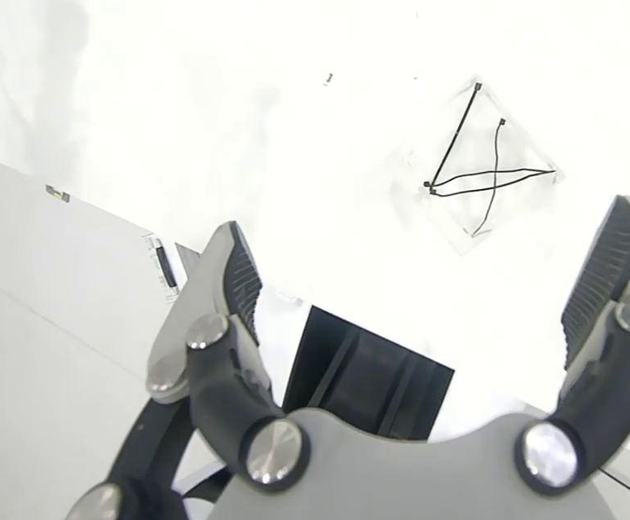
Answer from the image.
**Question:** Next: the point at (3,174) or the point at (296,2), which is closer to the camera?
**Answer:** That would be the point at (296,2).

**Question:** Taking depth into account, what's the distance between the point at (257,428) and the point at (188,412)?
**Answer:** About 2.9 cm apart.

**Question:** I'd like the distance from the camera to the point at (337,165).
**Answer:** About 32.2 cm from the camera.

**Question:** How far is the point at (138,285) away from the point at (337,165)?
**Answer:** My estimate is 146.3 cm.

